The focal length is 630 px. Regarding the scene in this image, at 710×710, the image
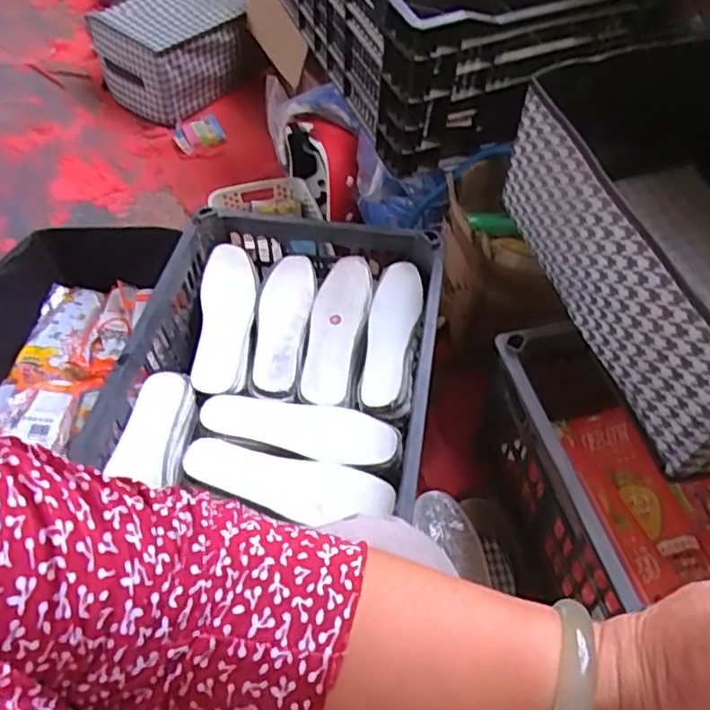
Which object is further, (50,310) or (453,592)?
(50,310)

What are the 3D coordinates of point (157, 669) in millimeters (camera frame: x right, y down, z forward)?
(-84, 133, 267)

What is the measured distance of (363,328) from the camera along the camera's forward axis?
808mm

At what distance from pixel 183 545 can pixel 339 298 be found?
57.8 centimetres

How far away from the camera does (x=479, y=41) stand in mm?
741

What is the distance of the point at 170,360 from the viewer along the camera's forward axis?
0.803m

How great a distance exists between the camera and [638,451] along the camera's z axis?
843 mm

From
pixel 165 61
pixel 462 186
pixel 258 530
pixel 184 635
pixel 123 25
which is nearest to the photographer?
pixel 184 635

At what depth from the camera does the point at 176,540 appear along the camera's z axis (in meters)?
0.279

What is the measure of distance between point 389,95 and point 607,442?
54.5 cm

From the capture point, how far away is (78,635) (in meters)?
0.238

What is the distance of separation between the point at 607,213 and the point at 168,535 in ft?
1.620

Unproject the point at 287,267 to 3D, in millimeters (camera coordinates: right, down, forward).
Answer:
(-93, -121, 854)

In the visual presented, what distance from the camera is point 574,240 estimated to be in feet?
2.138

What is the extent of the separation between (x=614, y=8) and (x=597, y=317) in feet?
1.427

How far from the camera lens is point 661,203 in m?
0.822

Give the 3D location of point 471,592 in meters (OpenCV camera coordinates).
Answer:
(0.053, 0.109, 0.292)

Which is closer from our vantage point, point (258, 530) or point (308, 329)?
point (258, 530)

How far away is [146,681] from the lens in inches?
10.55

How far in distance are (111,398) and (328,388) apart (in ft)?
0.813

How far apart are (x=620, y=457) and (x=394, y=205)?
500mm

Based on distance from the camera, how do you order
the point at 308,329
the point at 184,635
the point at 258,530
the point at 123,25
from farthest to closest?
the point at 123,25
the point at 308,329
the point at 258,530
the point at 184,635

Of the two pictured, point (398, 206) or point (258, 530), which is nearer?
point (258, 530)
